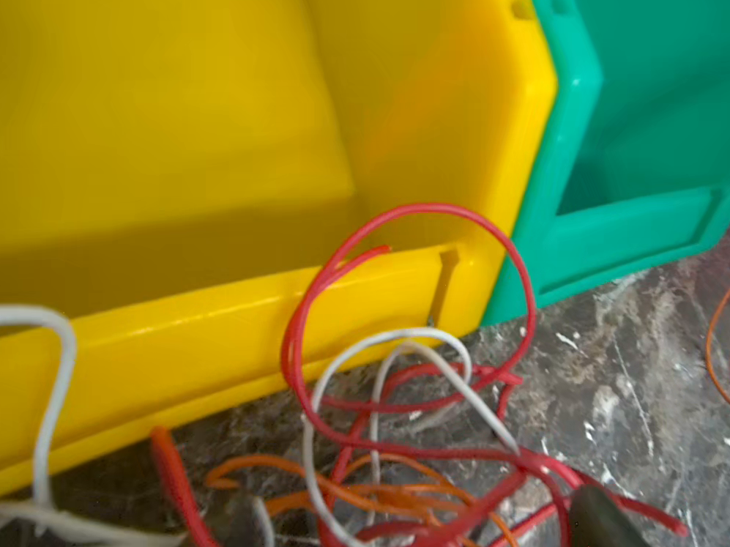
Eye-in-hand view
For the jaws to reach the yellow plastic bin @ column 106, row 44, they need to travel 0.082 m to the left, 0.071 m up and 0.079 m forward.
